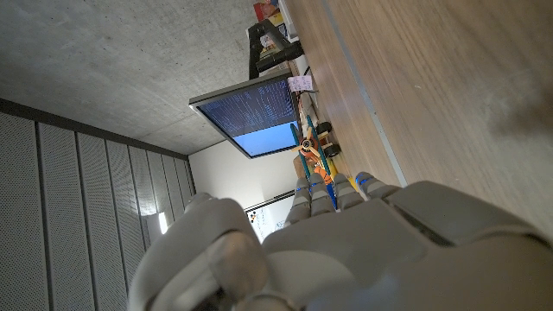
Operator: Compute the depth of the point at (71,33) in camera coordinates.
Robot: Approximately 93 centimeters
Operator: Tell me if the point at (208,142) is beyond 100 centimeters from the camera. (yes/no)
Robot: Yes
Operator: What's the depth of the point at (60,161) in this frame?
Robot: Approximately 126 centimeters
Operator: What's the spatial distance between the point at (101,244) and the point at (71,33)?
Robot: Approximately 117 centimeters
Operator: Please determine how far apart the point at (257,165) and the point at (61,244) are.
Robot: Approximately 169 centimeters
